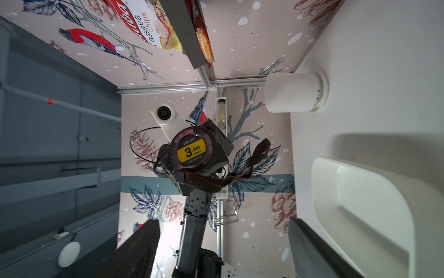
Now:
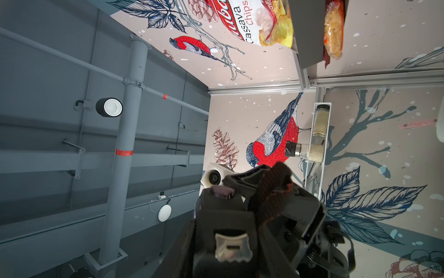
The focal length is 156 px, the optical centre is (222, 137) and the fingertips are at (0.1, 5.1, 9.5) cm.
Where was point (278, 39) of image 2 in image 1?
[173, 45]
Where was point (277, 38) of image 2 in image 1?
[172, 45]
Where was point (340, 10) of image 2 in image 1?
[204, 33]
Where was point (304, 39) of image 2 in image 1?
[188, 47]
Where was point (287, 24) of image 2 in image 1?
[176, 36]
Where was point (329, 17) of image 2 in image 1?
[199, 36]
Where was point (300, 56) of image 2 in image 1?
[190, 59]
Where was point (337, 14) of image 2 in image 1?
[203, 35]
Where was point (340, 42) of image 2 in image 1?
[210, 52]
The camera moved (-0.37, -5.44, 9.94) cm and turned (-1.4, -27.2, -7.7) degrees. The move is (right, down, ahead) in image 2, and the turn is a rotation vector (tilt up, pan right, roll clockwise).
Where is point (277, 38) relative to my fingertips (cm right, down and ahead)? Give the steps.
Match in image 1: (172, 45)
Lens distortion: small, but non-square pixels can throw off triangulation
Depth by eye ≈ 25.1 cm
Right of the camera ≈ 8.9 cm
Down from the camera ≈ -14.8 cm
Offset = (right, down, depth) - fingertips = (8.9, -14.8, 25.1) - (0.1, 5.1, 9.5) = (8.8, -19.9, 15.6) cm
Between the fingers? no
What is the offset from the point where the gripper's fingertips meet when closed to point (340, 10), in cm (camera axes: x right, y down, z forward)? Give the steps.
Match in image 1: (204, 33)
Lens distortion: small, but non-square pixels can throw off triangulation
Depth by eye ≈ 18.4 cm
Right of the camera ≈ 14.0 cm
Down from the camera ≈ -14.0 cm
Offset = (right, down, depth) - fingertips = (14.0, -14.0, 18.4) - (0.1, 5.1, 9.5) = (13.9, -19.1, 8.9) cm
Between the fingers? no
